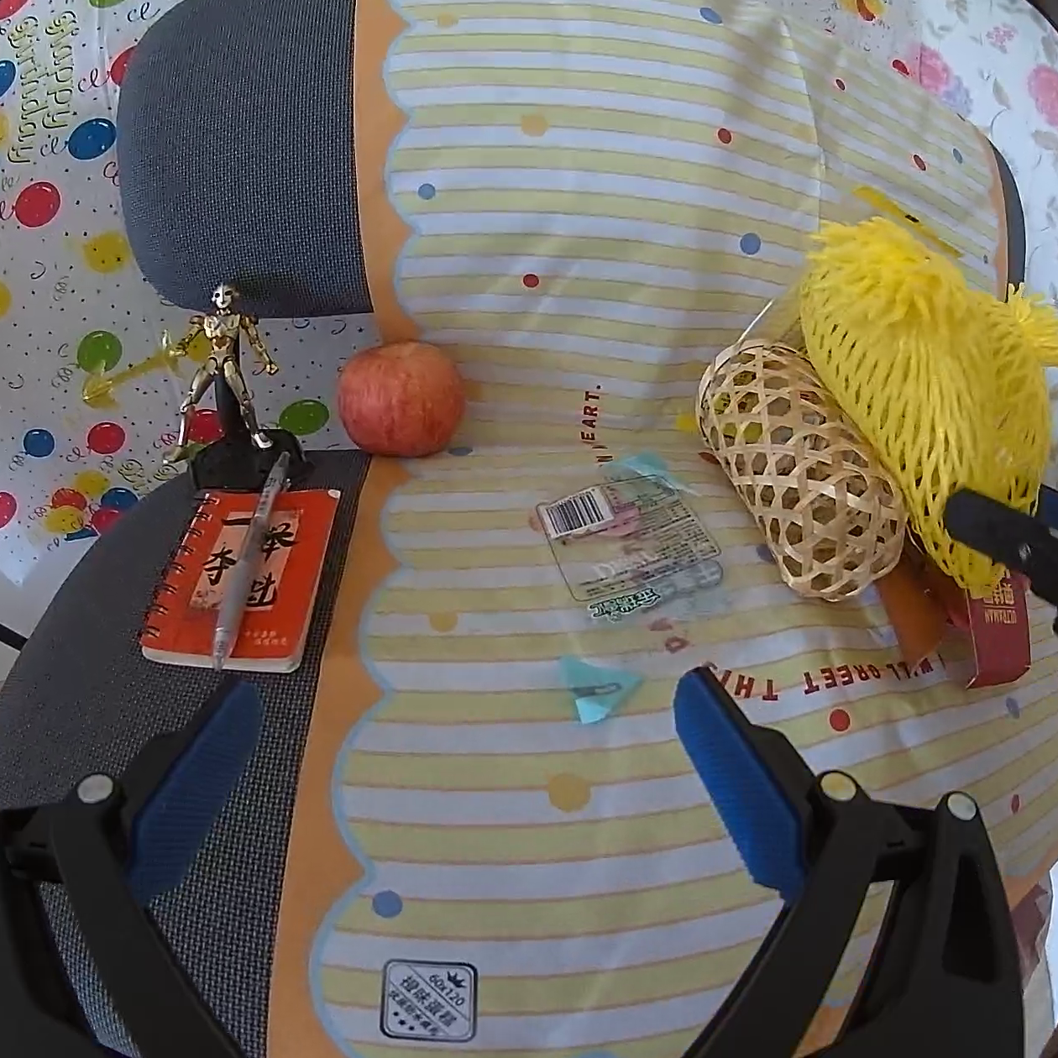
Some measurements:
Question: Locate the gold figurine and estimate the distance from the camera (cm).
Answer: (225, 366), 26 centimetres

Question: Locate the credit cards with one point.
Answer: No credit cards in view, so I can't say.

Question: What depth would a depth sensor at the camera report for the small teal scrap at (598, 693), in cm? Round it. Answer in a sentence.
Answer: Along the camera's viewing axis, the small teal scrap at (598, 693) is 19 centimetres out.

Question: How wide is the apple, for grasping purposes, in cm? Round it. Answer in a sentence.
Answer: Measured across, the apple comes to 8 centimetres.

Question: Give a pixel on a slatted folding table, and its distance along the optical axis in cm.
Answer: I don't see a slatted folding table.

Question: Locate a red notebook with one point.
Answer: (289, 588)

